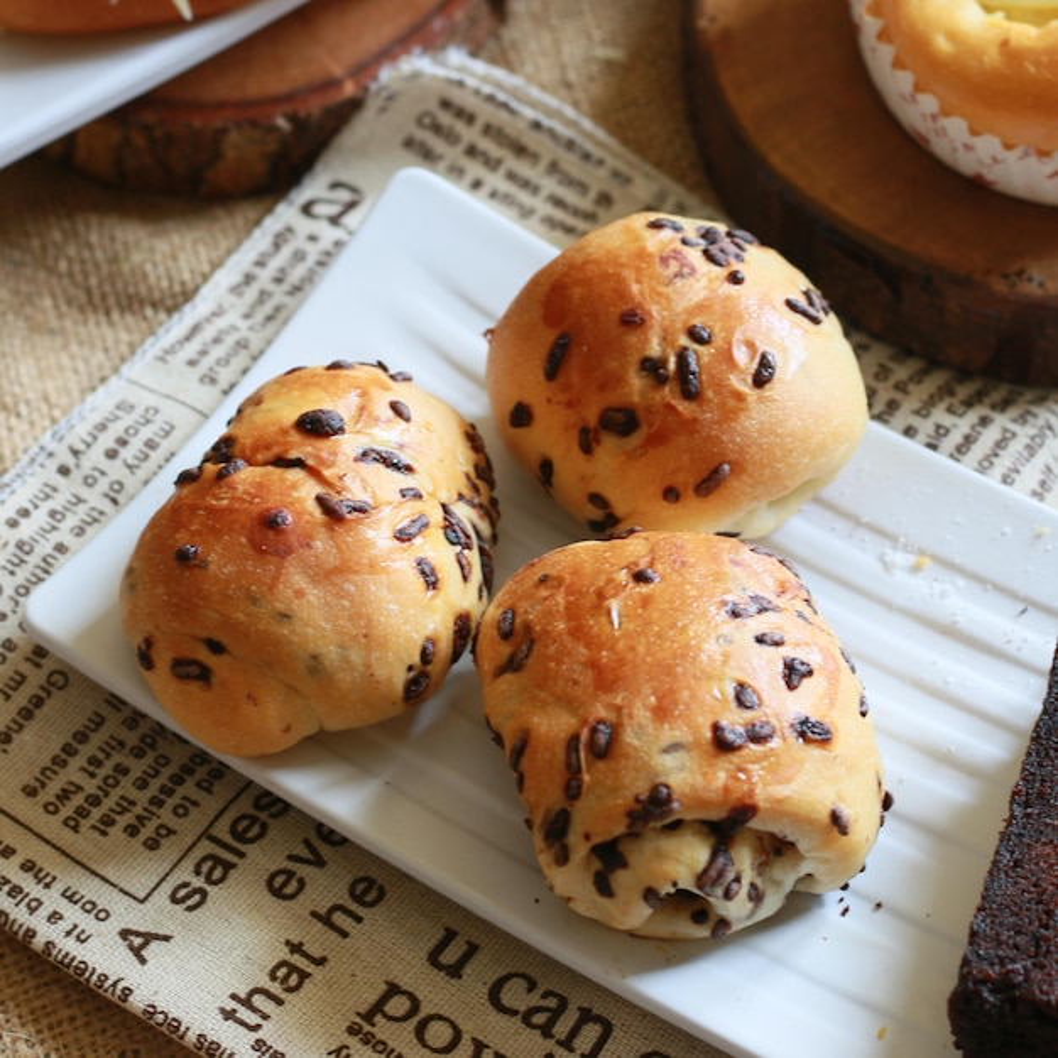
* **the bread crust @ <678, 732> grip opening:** 6 centimeters.
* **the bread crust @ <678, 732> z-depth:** 36 centimeters.
